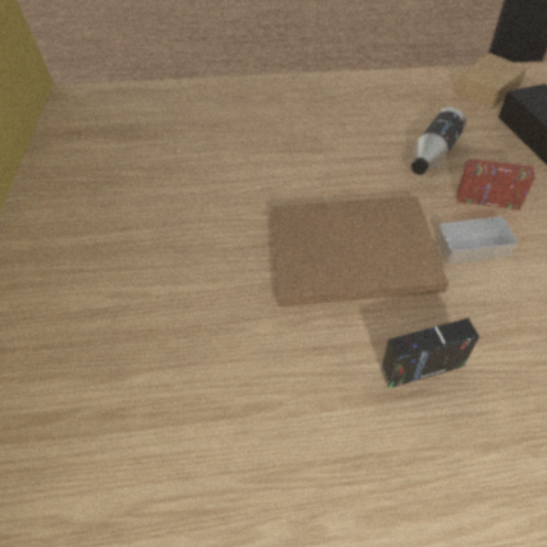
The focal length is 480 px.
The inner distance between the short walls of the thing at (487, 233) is 11cm.
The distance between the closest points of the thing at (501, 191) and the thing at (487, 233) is 6cm.
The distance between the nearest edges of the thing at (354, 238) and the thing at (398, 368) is 10cm.
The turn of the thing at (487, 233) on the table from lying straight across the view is 6°.
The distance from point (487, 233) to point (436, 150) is 19cm.
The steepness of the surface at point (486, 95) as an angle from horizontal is 90°.
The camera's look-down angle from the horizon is 51°.
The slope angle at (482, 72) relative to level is 0°.
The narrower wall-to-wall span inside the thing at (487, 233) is 6cm.
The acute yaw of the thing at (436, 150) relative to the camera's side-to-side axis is 57°.
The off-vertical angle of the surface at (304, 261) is 90°.
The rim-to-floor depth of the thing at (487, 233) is 3cm.
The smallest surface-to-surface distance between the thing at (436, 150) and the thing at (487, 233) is 13cm.
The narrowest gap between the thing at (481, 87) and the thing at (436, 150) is 14cm.
